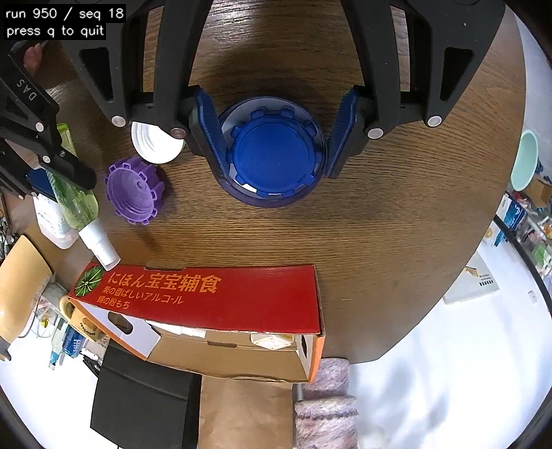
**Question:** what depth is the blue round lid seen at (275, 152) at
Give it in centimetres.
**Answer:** about 10.4cm

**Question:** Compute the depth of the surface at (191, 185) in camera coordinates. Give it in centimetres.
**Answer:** about 14.7cm

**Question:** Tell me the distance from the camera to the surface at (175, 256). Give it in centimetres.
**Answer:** about 19.7cm

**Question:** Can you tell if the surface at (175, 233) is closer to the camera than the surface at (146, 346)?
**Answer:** yes

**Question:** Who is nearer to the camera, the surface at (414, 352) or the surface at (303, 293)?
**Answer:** the surface at (303, 293)

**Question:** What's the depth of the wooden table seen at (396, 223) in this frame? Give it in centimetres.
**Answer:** about 16.0cm

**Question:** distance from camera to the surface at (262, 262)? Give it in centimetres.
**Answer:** about 19.5cm

